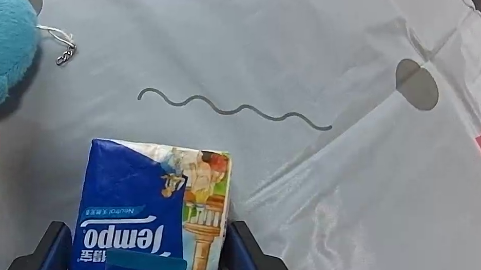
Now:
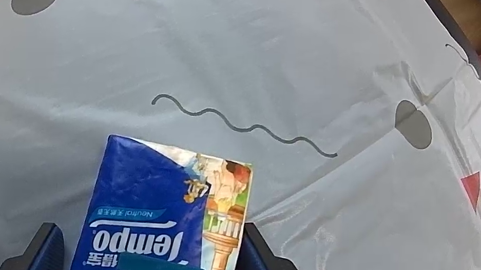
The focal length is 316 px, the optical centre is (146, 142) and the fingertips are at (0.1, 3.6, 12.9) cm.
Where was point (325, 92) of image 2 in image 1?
[313, 62]
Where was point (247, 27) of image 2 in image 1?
[227, 6]
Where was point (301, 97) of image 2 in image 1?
[289, 70]
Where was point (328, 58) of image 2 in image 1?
[313, 25]
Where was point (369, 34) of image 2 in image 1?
out of view
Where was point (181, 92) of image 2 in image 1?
[166, 83]
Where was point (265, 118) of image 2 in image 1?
[251, 97]
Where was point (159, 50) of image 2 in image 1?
[141, 45]
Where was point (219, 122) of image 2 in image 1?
[205, 108]
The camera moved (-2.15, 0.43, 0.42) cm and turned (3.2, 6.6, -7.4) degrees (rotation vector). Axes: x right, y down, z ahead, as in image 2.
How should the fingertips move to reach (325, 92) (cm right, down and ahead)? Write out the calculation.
Same point in image 1: (313, 62)
Lens distortion: noticeable, but triangulation still works here
With the camera's turn undone = (313, 62) rotated by (-3.2, -6.6, 7.4) degrees = (275, 103)
Disparity in x = 275 − 325 = -50 px
Pixels from centre = 275 − 146 = 129 px
Depth = (focal length × move right − pixels from centre × move ahead) / disparity = (316 × (-2.15) − 129 × 0.42) / (-50) = (-679.4 − 54.18) / (-50) = -733.58 / (-50) = 14.7 cm
Right of the camera ≈ 9.5 cm
Down from the camera ≈ -2.7 cm
Offset = (right, down, depth) − fingertips = (9.5, -2.7, 14.7) − (0.1, 3.6, 12.9) = (9.4, -6.3, 1.8) cm
Would the fingertips close on that exact spot? no
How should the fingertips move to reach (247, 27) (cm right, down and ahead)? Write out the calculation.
Same point in image 1: (227, 6)
Lens distortion: noticeable, but triangulation still works here
With the camera's turn undone = (227, 6) rotated by (-3.2, -6.6, 7.4) degrees = (203, 38)
Disparity in x = 203 − 247 = -44 px
Pixels from centre = 203 − 146 = 57 px
Depth = (focal length × move right − pixels from centre × move ahead) / disparity = (316 × (-2.15) − 57 × 0.42) / (-44) = (-679.4 − 23.94) / (-44) = -703.34 / (-44) = 16.0 cm
Right of the camera ≈ 5.6 cm
Down from the camera ≈ -6.4 cm
Offset = (right, down, depth) − fingertips = (5.6, -6.4, 16.0) − (0.1, 3.6, 12.9) = (5.5, -10.0, 3.1) cm
Would the fingertips close on that exact spot? no
